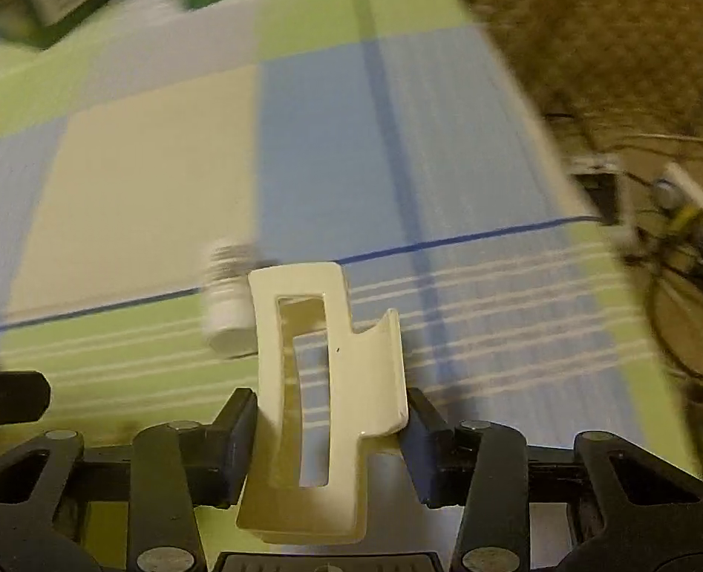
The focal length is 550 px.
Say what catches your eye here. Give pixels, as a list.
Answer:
- white hair clip (322, 394)

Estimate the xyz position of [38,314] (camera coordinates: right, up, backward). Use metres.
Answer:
(-0.168, -0.017, -0.266)

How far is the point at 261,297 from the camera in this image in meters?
0.156

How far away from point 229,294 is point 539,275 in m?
0.138

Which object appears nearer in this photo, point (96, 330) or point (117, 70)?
point (96, 330)

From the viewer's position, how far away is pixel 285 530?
12.6 cm

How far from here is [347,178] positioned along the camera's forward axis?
28.8 cm

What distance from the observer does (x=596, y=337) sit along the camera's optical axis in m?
0.225

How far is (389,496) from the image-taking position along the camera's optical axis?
198 millimetres

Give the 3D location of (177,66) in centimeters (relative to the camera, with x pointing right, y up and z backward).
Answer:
(-12.6, 15.9, -36.7)

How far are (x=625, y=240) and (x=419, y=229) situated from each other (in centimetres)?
42.2

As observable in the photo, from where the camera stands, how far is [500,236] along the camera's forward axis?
0.259 meters

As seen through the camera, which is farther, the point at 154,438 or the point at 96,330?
the point at 96,330

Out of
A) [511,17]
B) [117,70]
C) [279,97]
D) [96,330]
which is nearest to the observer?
[96,330]

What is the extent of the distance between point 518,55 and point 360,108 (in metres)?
0.372

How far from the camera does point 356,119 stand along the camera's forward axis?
0.313m

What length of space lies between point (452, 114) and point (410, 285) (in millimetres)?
117

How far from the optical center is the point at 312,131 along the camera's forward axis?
0.311 meters
